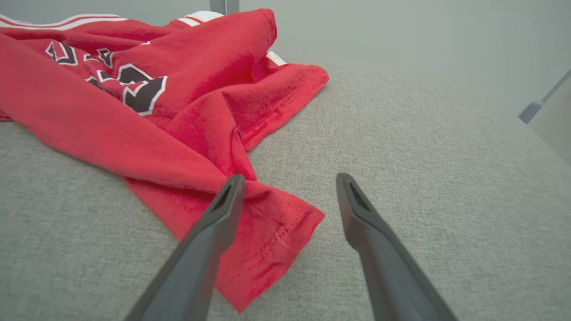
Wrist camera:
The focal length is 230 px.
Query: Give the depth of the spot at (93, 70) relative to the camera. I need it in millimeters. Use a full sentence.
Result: In camera coordinates, the spot at (93, 70) has a depth of 195 mm.
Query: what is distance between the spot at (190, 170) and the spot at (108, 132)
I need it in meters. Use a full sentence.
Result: As the crow flies, the spot at (190, 170) to the spot at (108, 132) is 0.068 m.
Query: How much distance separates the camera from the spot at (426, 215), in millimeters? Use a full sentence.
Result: The distance between the lens and the spot at (426, 215) is 163 mm.
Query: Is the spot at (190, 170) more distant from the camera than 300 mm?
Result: nope
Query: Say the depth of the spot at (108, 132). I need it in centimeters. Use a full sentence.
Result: The distance between the lens and the spot at (108, 132) is 15.1 cm.
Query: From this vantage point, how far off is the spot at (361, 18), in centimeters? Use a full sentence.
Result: Relative to the camera, the spot at (361, 18) sits at a depth of 57.9 cm.
